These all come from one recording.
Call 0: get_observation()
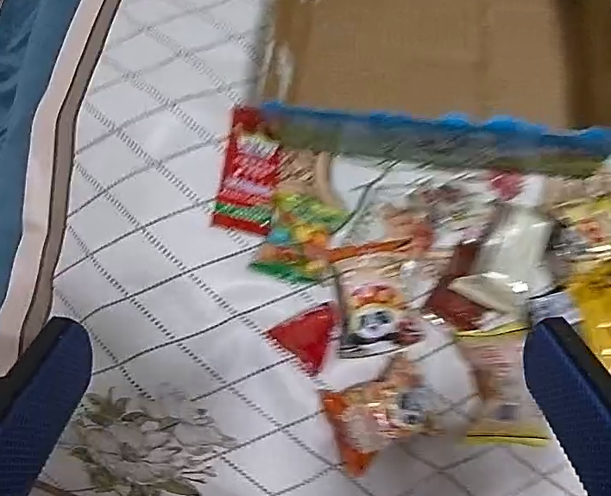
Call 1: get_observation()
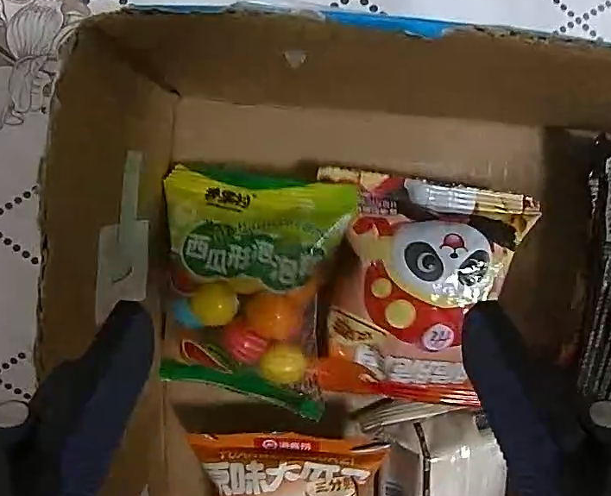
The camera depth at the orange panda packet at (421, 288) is 18.2 cm.
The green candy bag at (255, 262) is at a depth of 18.4 cm.
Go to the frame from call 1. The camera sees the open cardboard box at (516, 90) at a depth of 15.3 cm.
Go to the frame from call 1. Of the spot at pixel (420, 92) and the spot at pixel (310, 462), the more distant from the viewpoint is the spot at pixel (310, 462).
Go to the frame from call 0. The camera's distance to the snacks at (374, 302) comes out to 49.7 cm.
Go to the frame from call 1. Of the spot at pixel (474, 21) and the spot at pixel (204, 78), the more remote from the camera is the spot at pixel (474, 21).
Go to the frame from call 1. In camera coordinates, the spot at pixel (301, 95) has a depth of 18.8 cm.
